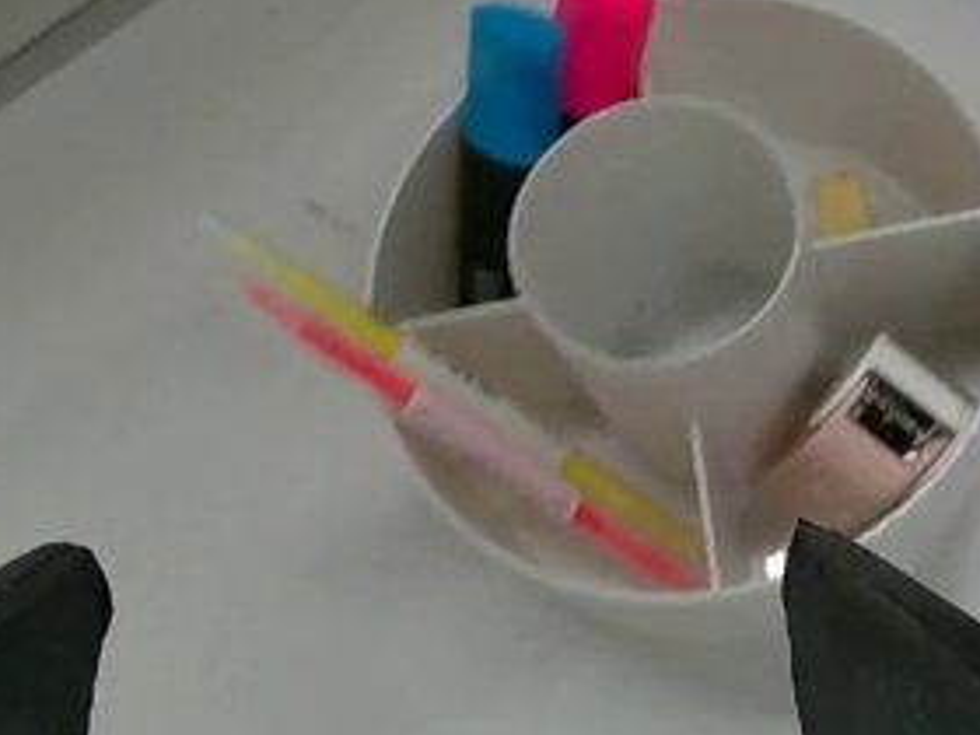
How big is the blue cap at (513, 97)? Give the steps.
Real span ≈ 3.5 cm
Opposite edges: (507, 162), (522, 8)
Span in pixels = √((522 − 507)² + (162 − 8)²) = 155 px
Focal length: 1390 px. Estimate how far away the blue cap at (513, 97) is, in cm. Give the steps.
Distance from the camera = focal length × real span / span in pixels = 1390 × 3.5 / 155 = 31.4 cm
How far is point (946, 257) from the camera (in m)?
0.294
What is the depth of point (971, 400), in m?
0.293
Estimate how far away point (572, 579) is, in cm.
30.5
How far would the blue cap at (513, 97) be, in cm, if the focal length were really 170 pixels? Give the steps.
Distance from the camera = focal length × real span / span in pixels = 170 × 3.5 / 155 = 3.8 cm
